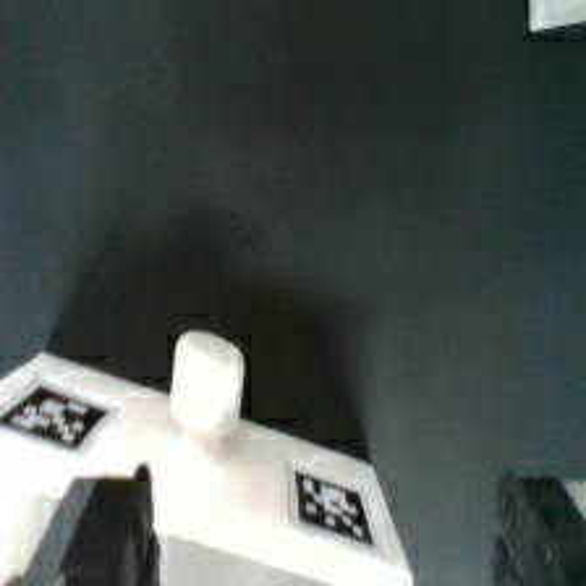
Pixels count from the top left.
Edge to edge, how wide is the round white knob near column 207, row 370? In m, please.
0.018 m
